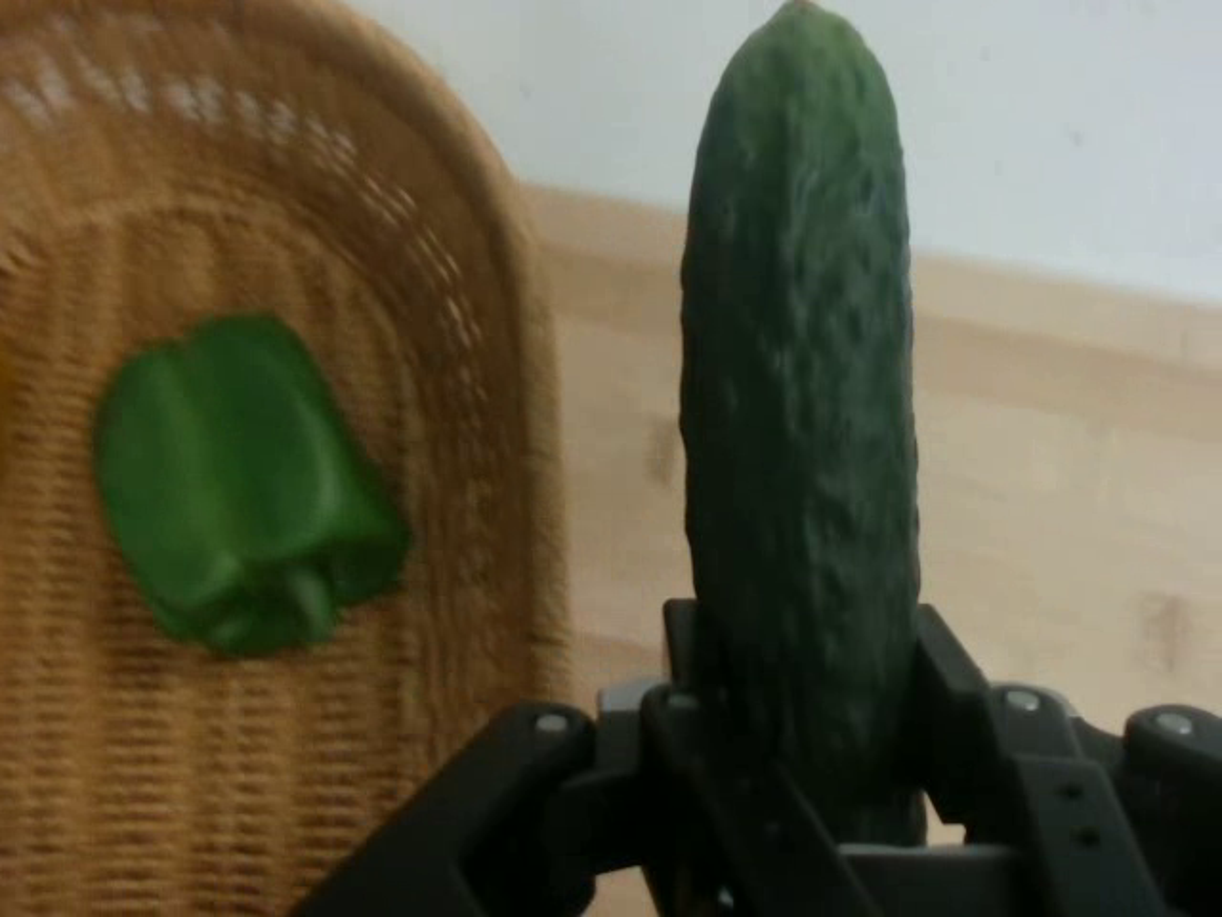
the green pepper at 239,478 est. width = 6 cm
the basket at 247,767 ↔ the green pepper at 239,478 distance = 9 cm
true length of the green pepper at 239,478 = 9 cm
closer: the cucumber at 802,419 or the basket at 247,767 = the cucumber
